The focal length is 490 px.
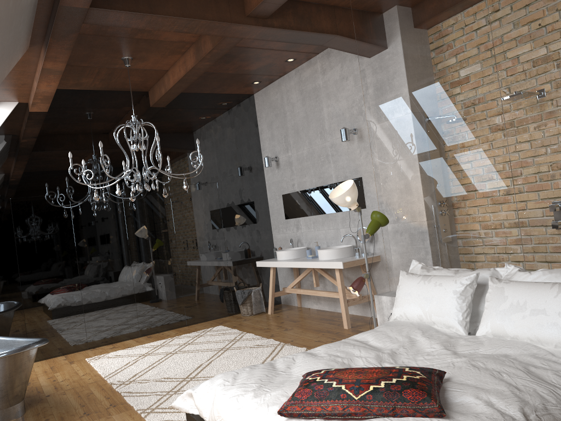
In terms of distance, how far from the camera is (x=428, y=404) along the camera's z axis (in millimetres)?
2023

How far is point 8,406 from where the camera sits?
12.6ft

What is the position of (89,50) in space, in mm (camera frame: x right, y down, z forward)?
(-2037, -1699, 5168)

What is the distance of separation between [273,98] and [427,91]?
357cm

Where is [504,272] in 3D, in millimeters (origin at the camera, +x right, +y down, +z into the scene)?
(1551, 426, 3360)

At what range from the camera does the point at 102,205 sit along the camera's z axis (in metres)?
6.42

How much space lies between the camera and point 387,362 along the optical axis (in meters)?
2.92

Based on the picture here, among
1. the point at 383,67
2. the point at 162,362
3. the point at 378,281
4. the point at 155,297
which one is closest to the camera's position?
the point at 383,67

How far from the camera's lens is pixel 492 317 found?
3.01 m

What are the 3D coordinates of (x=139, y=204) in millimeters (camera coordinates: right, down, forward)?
(-1931, -87, 6675)

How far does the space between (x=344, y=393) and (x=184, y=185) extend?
144 inches

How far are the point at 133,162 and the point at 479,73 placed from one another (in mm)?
3591

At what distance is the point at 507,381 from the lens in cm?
231

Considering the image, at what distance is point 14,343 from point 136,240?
92.8 inches

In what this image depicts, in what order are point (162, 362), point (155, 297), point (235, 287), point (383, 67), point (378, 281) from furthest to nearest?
point (235, 287) > point (155, 297) > point (378, 281) > point (162, 362) > point (383, 67)

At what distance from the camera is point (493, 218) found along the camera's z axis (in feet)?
11.9

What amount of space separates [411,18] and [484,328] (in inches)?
102

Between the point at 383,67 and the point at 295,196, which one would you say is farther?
the point at 295,196

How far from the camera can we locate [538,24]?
3.21m

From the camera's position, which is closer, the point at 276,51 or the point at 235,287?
the point at 276,51

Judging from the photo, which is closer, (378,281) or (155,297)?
(378,281)

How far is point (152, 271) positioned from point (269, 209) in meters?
2.08

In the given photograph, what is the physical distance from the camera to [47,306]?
236 inches
